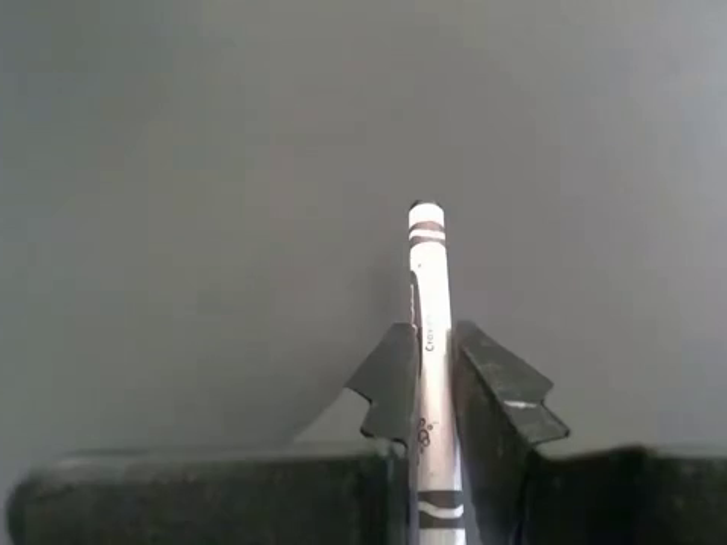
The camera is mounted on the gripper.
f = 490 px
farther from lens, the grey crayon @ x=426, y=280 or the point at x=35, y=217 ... The point at x=35, y=217.
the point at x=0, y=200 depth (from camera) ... 14.5 centimeters.
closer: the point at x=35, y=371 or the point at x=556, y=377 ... The point at x=35, y=371.
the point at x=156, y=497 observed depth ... 3.8 centimeters.
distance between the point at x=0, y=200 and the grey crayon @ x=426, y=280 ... 12.4 centimeters.
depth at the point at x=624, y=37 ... 20.9 centimeters.
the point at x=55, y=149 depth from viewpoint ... 15.2 centimeters.
